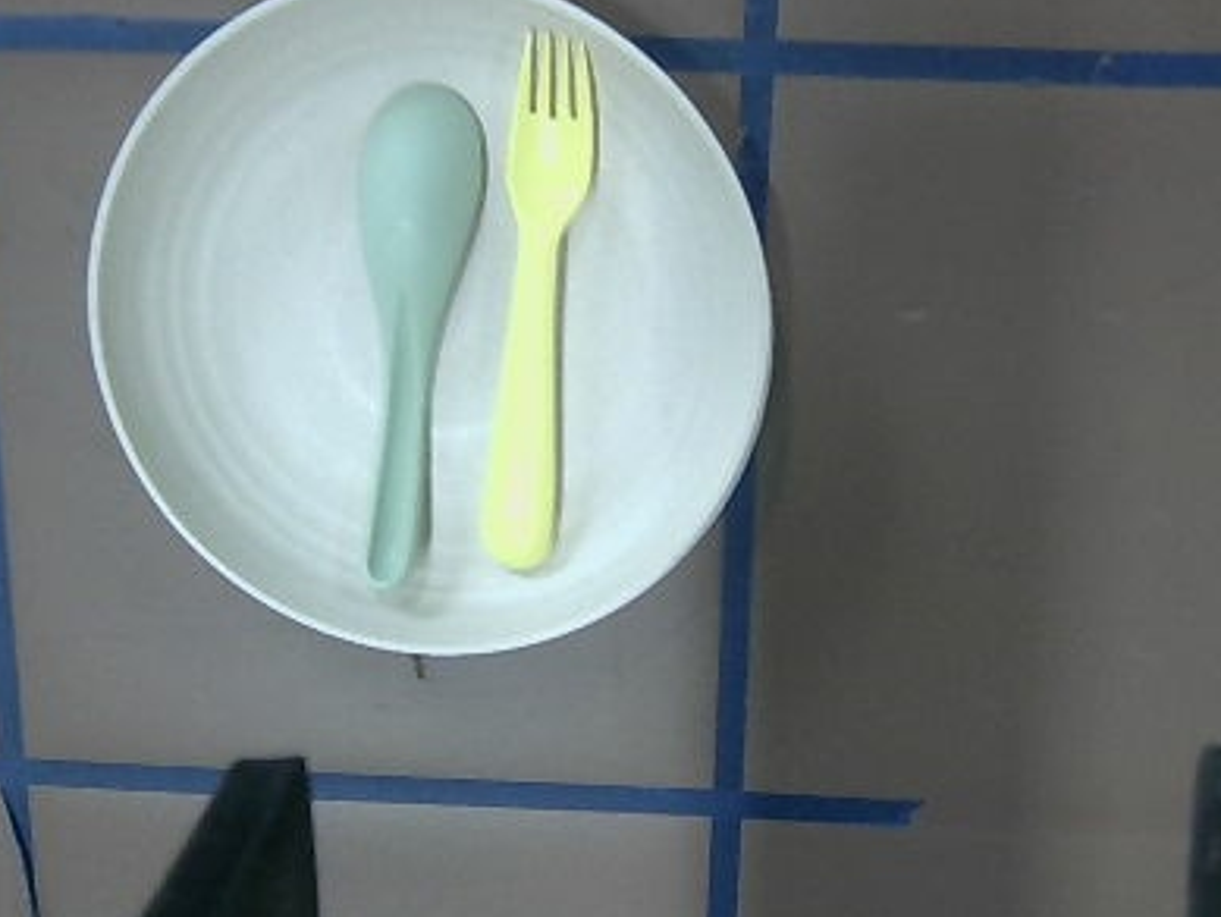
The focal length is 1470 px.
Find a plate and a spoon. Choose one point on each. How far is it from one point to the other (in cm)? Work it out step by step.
Plate: pixel (230, 315), depth ≈ 44.0 cm
Spoon: pixel (425, 142), depth ≈ 42.2 cm
Gap in the image plane ≈ 7.8 cm
Depth gap = 44.0 - 42.2 = 1.8 cm
Distance = √(gap in the image plane² + depth gap²) = √(7.8² + 1.8²) = 8.0 cm
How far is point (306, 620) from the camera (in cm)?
43.9
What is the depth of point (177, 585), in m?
0.470
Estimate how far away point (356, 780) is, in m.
0.484
